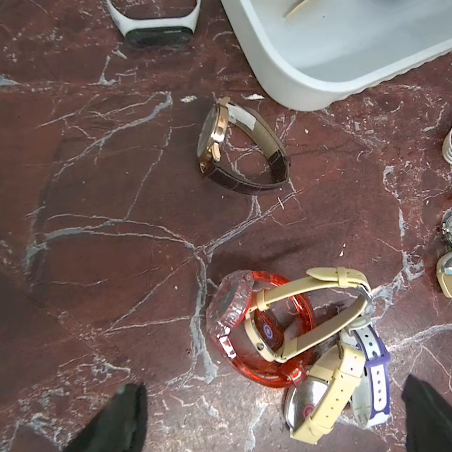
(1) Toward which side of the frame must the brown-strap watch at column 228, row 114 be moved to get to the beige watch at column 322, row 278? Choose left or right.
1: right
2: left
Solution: 1: right
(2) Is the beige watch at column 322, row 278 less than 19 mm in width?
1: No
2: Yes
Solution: 1: No
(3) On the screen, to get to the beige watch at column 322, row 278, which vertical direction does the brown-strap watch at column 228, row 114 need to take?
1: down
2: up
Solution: 1: down
